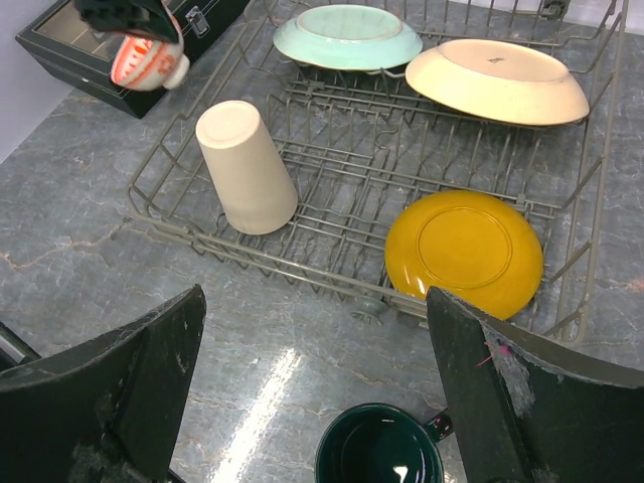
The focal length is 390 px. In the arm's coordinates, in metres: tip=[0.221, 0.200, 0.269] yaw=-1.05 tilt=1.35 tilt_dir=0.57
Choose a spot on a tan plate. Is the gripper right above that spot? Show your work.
Tan plate: pixel (493, 79)
Going straight down, the gripper lands at: (371, 387)
Gap right in the picture ≈ 0.143 m
Gap up in the picture ≈ 0.259 m
Picture right, in the arm's axes = (cos(yaw), sin(yaw)) = (cos(-1.05), sin(-1.05)) = (0.498, -0.867)
Picture up, in the arm's axes = (-sin(yaw), cos(yaw)) = (0.867, 0.498)
Move = gap right × picture right + gap up × picture up = 0.143 × (0.498, -0.867) + 0.259 × (0.867, 0.498) = (0.296, 0.005) m
New position = tip + move = (0.221, 0.200) + (0.296, 0.005) = (0.517, 0.205) m
Distance to move = √(0.296² + 0.005²) = 0.296 m
Lined up (within 0.02 m)? 0.296 ≥ 0.02, so no
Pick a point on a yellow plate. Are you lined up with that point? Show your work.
Yellow plate: pixel (461, 242)
Going straight down, the gripper lands at: (371, 387)
Gap right in the picture ≈ 0.100 m
Gap up in the picture ≈ 0.127 m
Picture right, in the arm's axes = (cos(yaw), sin(yaw)) = (cos(-1.05), sin(-1.05)) = (0.498, -0.867)
Picture up, in the arm's axes = (-sin(yaw), cos(yaw)) = (0.867, 0.498)
Move = gap right × picture right + gap up × picture up = 0.100 × (0.498, -0.867) + 0.127 × (0.867, 0.498) = (0.160, -0.023) m
New position = tip + move = (0.221, 0.200) + (0.160, -0.023) = (0.381, 0.177) m
Distance to move = √(0.160² + (-0.023)²) = 0.162 m
Lined up (within 0.02 m)? 0.162 ≥ 0.02, so no
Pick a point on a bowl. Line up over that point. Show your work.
Bowl: pixel (146, 64)
Going straight down, the gripper lands at: (371, 387)
Gap right in the picture ≈ -0.231 m
Gap up in the picture ≈ 0.351 m
Picture right, in the arm's axes = (cos(yaw), sin(yaw)) = (cos(-1.05), sin(-1.05)) = (0.498, -0.867)
Picture up, in the arm's axes = (-sin(yaw), cos(yaw)) = (0.867, 0.498)
Move = gap right × picture right + gap up × picture up = -0.231 × (0.498, -0.867) + 0.351 × (0.867, 0.498) = (0.189, 0.375) m
New position = tip + move = (0.221, 0.200) + (0.189, 0.375) = (0.410, 0.575) m
Distance to move = √(0.189² + 0.375²) = 0.420 m
Already lined up (within 0.02 m)? 0.420 ≥ 0.02, so no
